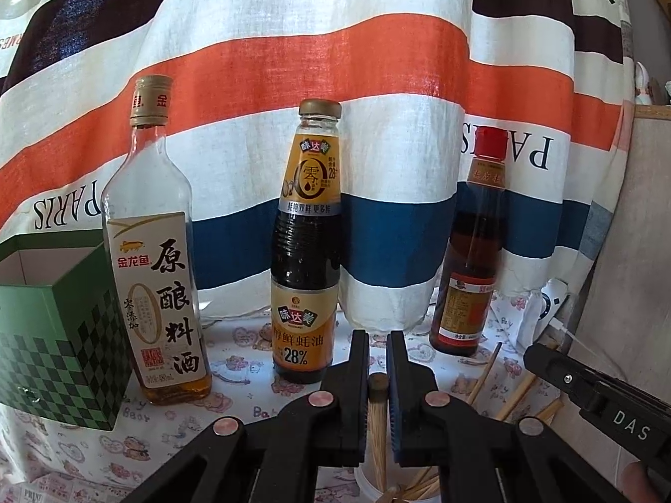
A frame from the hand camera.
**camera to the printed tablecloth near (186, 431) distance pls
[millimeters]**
197 millimeters

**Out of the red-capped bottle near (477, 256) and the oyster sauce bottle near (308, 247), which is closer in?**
the oyster sauce bottle

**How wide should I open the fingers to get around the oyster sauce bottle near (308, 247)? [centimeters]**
5.6 centimeters

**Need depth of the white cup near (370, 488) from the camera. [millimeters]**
208 millimeters

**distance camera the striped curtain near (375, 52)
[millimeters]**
185 millimeters

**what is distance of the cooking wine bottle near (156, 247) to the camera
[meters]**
0.168 meters

